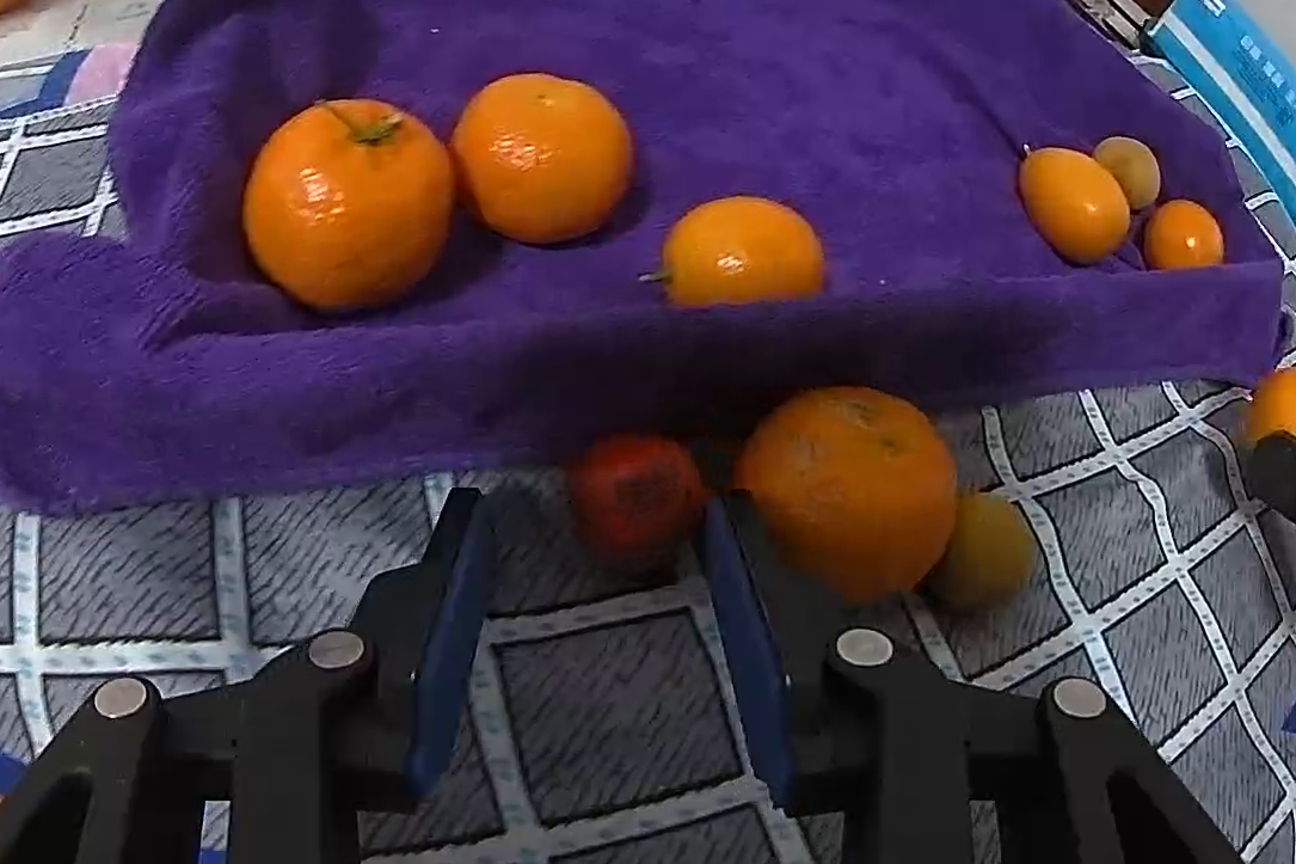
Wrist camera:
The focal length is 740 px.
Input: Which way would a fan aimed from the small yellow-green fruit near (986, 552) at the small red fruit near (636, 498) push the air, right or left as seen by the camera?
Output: Left
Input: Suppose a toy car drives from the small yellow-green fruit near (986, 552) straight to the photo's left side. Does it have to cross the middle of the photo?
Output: Yes
